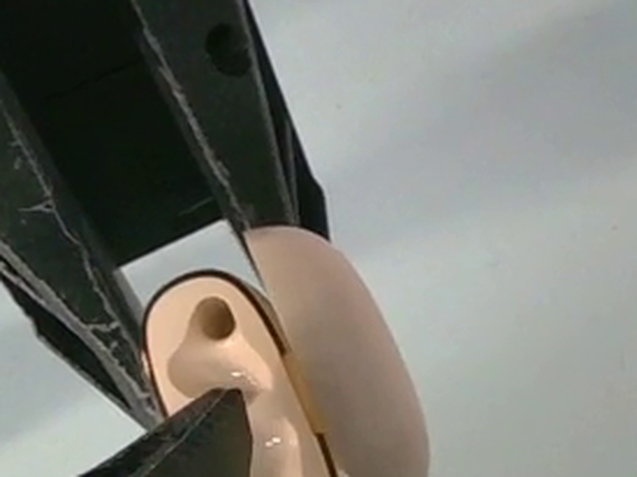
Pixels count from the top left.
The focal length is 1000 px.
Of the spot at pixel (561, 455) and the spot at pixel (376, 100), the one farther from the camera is the spot at pixel (376, 100).
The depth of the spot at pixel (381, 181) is 0.593 metres.
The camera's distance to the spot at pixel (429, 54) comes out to 0.632 metres.
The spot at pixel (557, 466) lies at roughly 0.463 metres from the camera.
